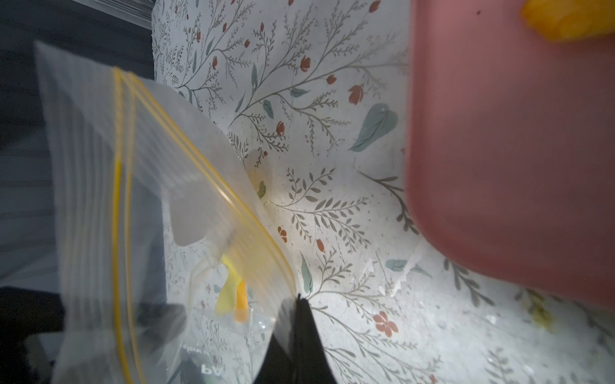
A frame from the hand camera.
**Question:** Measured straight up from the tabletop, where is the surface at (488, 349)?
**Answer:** 0.000 metres

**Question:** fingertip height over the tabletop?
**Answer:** 0.063 metres

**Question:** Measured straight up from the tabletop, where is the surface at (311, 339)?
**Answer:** 0.078 metres

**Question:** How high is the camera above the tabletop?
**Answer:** 0.128 metres

